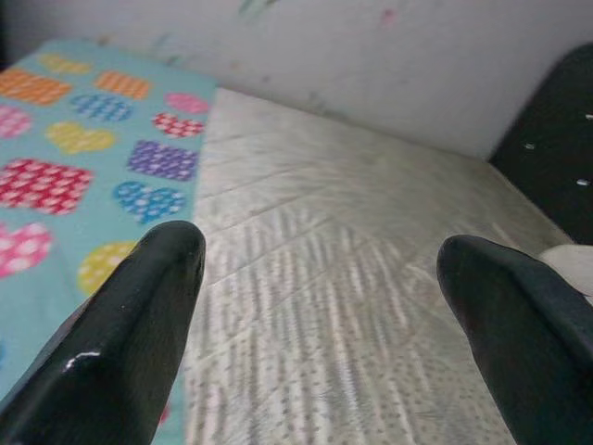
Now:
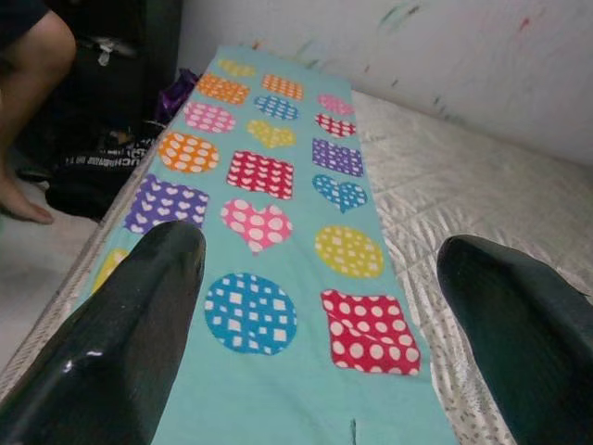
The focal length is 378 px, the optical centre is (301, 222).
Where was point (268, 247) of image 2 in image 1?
[2, 278]
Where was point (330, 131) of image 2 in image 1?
[167, 131]
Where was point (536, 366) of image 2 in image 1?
on the gripper
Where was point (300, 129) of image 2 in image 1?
[125, 131]
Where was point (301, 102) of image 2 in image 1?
[141, 101]
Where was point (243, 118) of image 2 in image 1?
[45, 120]
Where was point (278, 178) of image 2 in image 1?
[62, 189]
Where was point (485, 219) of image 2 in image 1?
[336, 218]
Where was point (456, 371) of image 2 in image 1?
[226, 411]
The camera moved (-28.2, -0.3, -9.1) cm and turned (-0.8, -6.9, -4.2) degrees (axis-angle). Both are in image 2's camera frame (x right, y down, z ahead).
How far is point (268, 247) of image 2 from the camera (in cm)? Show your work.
Same point in image 1: (2, 278)
Lens distortion: small
Corrected for the turn = (2, 278) rotated by (0.8, 6.9, 4.2) degrees = (67, 250)
Disparity in x = 67 - 268 = -201 px
Pixels from centre = 67 - 301 = -234 px
Depth = (focal length * move right - pixels from centre * move ahead) / disparity = (378 * (-28.2) - (-234) * (-9.1)) / (-201) = (-10659.6 - 2129.4) / (-201) = -12789 / (-201) = 63.6 cm
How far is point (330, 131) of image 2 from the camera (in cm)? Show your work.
Same point in image 1: (167, 131)
Lens distortion: small
Corrected for the turn = (167, 131) rotated by (0.8, 6.9, 4.2) degrees = (223, 121)
Disparity in x = 223 - 330 = -107 px
Pixels from centre = 223 - 301 = -78 px
Depth = (focal length * move right - pixels from centre * move ahead) / disparity = (378 * (-28.2) - (-78) * (-9.1)) / (-107) = (-10659.6 - 709.8) / (-107) = -11369.4 / (-107) = 106.3 cm
